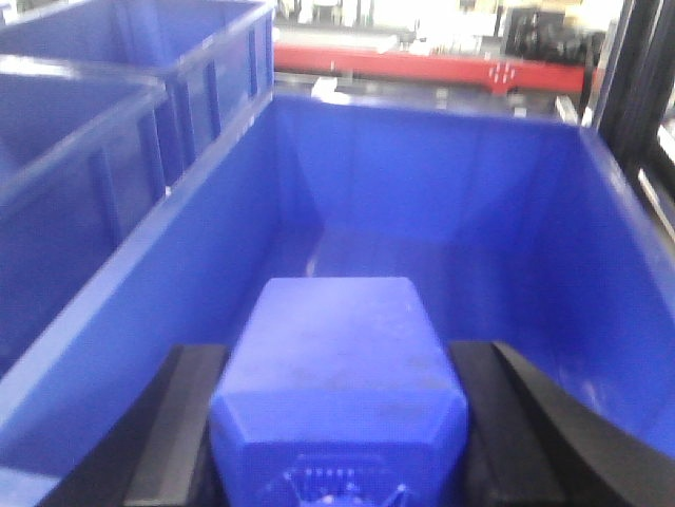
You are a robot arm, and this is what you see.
- Check the photo: how much farther is point (x=487, y=201) than point (x=296, y=375)? [cm] Number only.
= 51.3
- Which is nearest the camera out of point (x=20, y=102) and point (x=269, y=377)?
= point (x=269, y=377)
- Find the depth of point (x=55, y=295). [cm] Number only.
= 47.2
